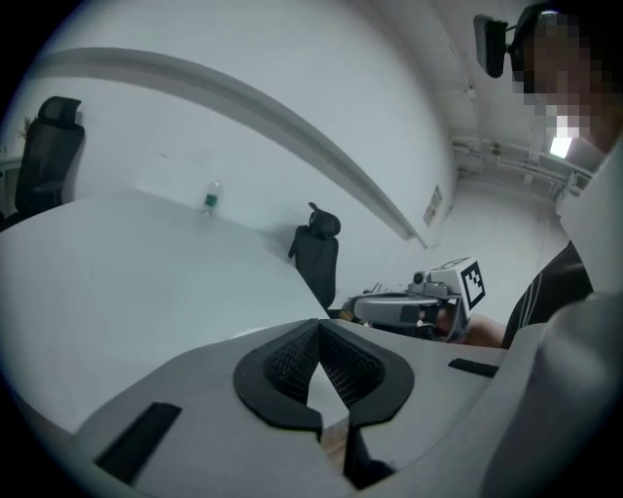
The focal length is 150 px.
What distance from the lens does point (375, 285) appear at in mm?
2051

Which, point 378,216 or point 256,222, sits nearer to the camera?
point 256,222

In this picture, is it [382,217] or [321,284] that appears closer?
[321,284]

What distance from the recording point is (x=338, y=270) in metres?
1.53

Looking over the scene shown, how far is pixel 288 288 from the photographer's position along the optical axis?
1.634 feet

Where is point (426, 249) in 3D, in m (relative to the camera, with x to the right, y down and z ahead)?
(1.960, 0.015, 2.201)

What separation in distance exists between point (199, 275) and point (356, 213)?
50.14 inches

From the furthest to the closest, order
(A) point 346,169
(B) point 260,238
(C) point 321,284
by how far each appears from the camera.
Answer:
(A) point 346,169, (C) point 321,284, (B) point 260,238

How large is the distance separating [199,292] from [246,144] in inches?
33.29

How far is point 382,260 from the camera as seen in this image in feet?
6.07

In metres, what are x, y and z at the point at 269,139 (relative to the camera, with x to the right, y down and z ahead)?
(-0.274, -0.666, 0.755)

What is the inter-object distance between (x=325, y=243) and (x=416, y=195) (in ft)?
4.17

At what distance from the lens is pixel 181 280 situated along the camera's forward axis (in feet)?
0.89

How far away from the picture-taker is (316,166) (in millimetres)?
966

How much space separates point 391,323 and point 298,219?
1000 mm

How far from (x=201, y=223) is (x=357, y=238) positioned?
1306 millimetres

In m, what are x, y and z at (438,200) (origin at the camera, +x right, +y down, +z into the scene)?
(1.829, -0.706, 1.731)

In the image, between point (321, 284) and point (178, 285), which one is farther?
point (321, 284)

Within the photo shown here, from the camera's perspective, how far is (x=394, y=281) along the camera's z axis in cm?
219.3

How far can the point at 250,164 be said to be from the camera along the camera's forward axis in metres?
0.78

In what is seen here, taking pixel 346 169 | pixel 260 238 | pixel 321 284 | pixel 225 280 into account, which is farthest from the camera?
pixel 346 169

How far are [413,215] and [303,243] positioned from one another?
1.49 m

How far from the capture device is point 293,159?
2.865 feet
